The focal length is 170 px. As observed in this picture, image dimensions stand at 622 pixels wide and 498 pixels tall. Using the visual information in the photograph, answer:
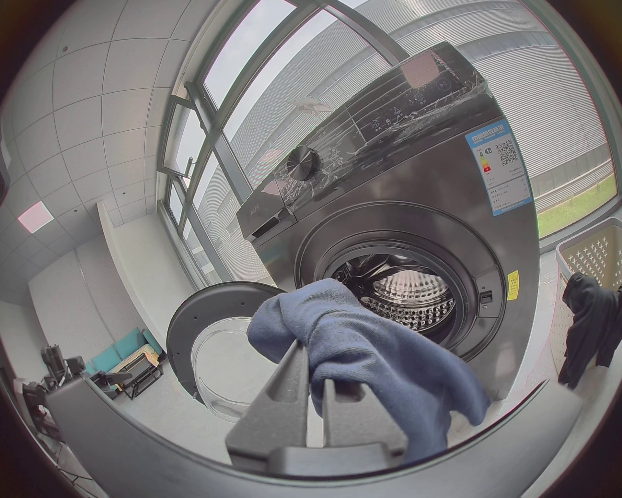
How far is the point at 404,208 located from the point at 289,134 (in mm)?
1195

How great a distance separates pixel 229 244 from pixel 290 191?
211.5cm

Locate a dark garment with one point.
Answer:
(587,325)

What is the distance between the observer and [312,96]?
879mm

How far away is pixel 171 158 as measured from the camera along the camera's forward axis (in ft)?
6.54

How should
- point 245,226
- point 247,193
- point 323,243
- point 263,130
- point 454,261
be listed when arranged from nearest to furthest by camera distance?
point 454,261, point 323,243, point 245,226, point 263,130, point 247,193

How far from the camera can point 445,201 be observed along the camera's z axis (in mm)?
183

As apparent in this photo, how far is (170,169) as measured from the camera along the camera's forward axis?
6.839 feet

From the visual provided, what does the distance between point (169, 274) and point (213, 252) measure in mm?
1543

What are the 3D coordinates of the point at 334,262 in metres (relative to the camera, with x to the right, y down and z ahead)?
(0.045, 0.029, 0.338)

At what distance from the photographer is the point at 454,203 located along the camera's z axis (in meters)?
0.18

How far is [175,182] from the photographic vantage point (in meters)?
2.26

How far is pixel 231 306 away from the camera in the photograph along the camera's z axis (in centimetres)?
36.8

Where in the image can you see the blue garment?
(370, 349)

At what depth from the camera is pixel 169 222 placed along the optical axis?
9.942 feet

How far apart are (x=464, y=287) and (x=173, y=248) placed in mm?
4351

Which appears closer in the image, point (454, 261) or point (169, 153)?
point (454, 261)

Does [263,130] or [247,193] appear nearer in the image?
[263,130]

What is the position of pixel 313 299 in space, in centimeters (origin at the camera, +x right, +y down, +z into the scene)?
(0.1, 3.3, 10.8)
